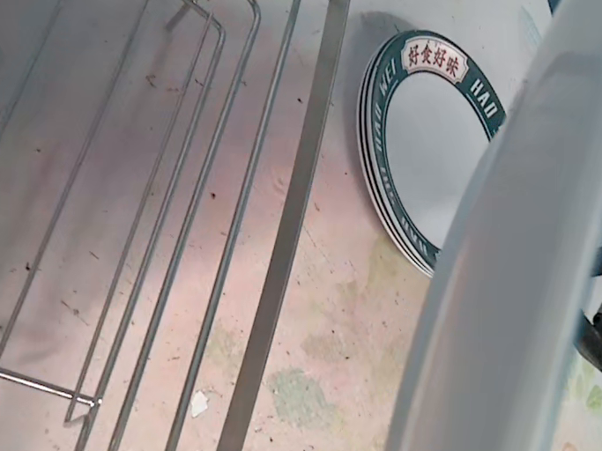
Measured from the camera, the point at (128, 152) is 316 millimetres away.
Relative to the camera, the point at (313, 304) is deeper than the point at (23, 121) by 78 millimetres.
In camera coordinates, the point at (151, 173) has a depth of 320 millimetres.
